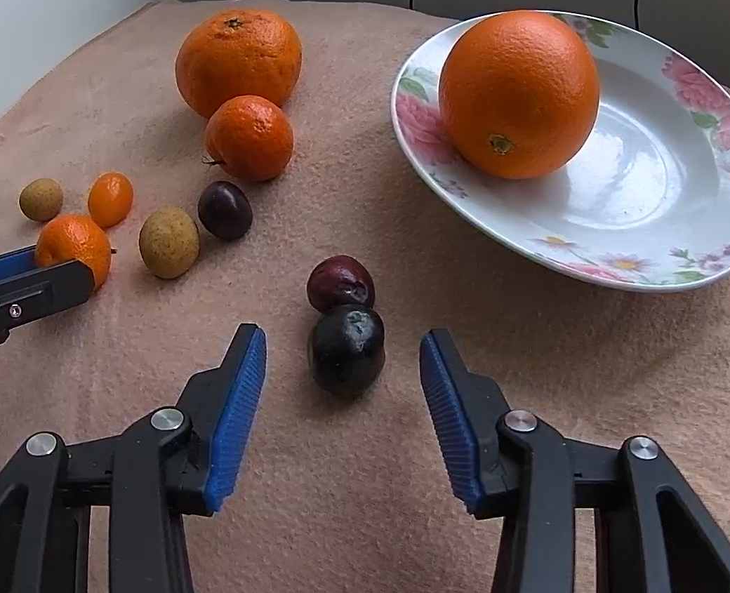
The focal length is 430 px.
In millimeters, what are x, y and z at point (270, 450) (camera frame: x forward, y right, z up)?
(130, -29, -50)

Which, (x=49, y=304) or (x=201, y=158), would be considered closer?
(x=49, y=304)

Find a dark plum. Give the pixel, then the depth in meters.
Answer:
[345,356], 0.123 meters

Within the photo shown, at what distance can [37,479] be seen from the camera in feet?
0.180

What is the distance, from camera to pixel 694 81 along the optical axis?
0.507ft

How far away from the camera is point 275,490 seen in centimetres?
12.3

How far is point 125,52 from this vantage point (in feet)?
0.967

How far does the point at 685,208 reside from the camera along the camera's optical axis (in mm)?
144

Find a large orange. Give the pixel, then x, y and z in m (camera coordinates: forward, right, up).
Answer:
(519, 95), at (0.124, 0.052, 0.064)

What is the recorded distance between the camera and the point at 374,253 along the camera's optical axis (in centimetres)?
16.5

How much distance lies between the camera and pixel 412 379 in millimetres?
140

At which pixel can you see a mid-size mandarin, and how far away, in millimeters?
(250, 138), 165 millimeters

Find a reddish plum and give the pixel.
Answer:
(339,282)

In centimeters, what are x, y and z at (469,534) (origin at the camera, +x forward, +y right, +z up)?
(10.9, 3.0, -7.0)

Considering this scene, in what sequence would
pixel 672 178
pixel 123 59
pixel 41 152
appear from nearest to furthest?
pixel 672 178, pixel 41 152, pixel 123 59

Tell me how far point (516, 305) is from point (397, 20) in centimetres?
22.5

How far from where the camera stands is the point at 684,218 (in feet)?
0.459

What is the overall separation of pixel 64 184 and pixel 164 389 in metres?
0.166

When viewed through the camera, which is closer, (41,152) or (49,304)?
(49,304)

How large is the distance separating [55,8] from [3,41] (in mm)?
65

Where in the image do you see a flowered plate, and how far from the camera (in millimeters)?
(686,177), 152 millimeters
